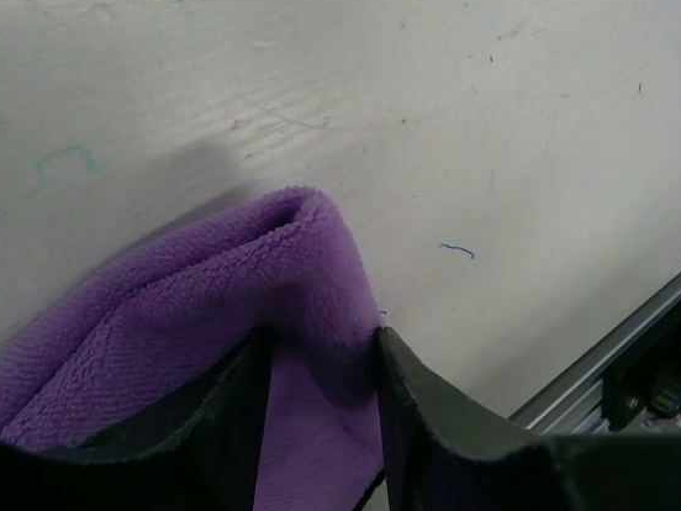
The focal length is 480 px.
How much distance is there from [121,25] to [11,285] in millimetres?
71

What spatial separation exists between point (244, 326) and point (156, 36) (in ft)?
0.258

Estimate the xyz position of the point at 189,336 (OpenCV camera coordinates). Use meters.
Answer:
(-0.040, 0.022, 0.130)

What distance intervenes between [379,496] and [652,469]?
0.241 m

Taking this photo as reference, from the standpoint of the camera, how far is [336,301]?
0.421 feet

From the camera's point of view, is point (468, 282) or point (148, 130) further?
point (468, 282)

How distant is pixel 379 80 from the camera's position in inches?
6.26

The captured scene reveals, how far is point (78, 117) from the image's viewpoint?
0.118 m

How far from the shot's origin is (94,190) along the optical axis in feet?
0.413

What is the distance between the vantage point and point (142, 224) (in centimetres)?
13.5

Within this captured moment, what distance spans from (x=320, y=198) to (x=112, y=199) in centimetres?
5.5

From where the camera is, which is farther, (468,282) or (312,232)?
(468,282)

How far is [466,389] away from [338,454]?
0.096m

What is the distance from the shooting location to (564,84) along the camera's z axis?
8.21 inches

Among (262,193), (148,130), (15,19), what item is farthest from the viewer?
(262,193)

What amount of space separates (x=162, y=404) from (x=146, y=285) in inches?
1.79

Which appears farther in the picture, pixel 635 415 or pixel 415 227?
pixel 635 415

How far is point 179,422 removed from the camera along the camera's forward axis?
7.9 centimetres

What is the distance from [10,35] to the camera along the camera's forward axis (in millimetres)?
106

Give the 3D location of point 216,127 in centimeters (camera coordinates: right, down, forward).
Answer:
(-3.5, -3.6, 13.7)

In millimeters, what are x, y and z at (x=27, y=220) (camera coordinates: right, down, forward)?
(-78, -9, 120)

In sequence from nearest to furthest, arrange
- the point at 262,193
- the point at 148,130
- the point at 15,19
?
1. the point at 15,19
2. the point at 148,130
3. the point at 262,193

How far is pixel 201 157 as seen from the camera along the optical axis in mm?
137
